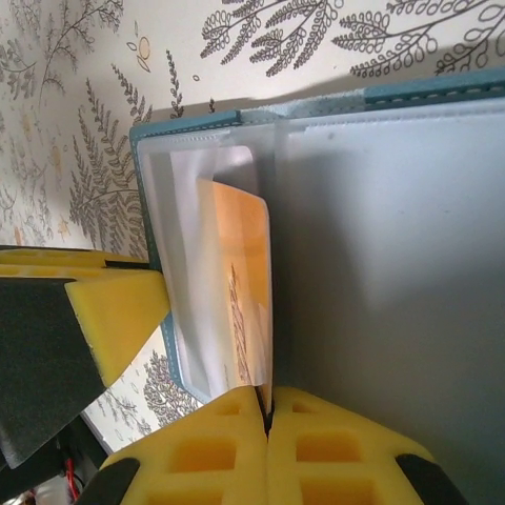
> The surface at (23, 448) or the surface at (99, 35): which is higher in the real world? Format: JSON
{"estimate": "surface at (23, 448)"}
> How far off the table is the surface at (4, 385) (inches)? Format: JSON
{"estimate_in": 2.4}
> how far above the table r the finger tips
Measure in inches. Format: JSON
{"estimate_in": 0.7}
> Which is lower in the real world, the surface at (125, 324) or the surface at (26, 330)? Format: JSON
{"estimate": "surface at (125, 324)"}
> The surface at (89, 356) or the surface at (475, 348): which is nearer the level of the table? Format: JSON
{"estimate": "surface at (475, 348)"}
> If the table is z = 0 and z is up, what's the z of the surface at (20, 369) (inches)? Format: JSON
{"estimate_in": 2.2}
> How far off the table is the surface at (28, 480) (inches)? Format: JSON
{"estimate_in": 1.7}
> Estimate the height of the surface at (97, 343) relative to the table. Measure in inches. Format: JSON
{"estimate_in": 1.4}
